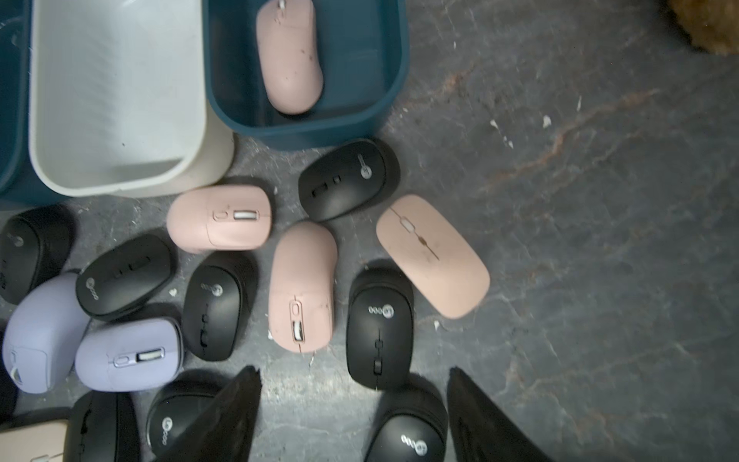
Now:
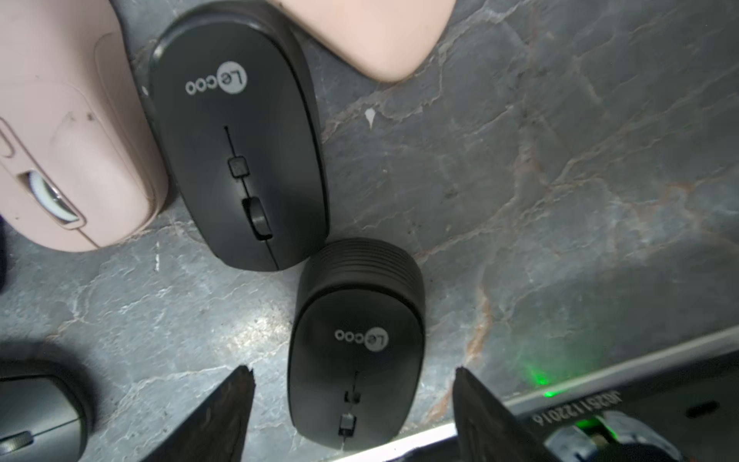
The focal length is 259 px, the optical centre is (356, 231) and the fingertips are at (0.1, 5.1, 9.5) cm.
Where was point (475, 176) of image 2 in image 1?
[485, 371]
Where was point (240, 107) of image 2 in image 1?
[387, 323]
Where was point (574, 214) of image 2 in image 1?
[538, 411]
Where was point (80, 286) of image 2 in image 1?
[270, 360]
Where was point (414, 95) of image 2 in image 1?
[459, 322]
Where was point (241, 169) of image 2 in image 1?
[380, 345]
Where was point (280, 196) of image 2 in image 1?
[391, 360]
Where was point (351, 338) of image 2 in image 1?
[409, 443]
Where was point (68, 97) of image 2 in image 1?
[323, 298]
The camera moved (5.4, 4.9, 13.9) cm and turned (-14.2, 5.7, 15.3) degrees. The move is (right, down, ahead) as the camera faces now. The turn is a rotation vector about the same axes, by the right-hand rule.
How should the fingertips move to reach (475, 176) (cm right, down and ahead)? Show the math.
In image 1: (485, 371)
Lens distortion: small, but non-square pixels can throw off triangulation
Estimated depth ≈ 12.1 cm
Right of the camera ≈ 5.6 cm
Down from the camera ≈ -2.4 cm
From the fingertips = (right, down, depth) − fingertips = (5.6, -2.4, 12.1) − (0.1, 5.1, 9.5) = (5.5, -7.5, 2.6) cm
Between the fingers? no
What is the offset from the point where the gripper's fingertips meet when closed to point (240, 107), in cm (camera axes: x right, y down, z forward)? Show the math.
In image 1: (387, 323)
Lens distortion: small, but non-square pixels can throw off triangulation
Estimated depth ≈ 8.8 cm
Right of the camera ≈ -3.9 cm
Down from the camera ≈ -3.9 cm
From the fingertips = (right, down, depth) − fingertips = (-3.9, -3.9, 8.8) − (0.1, 5.1, 9.5) = (-4.0, -9.0, -0.7) cm
Between the fingers? no
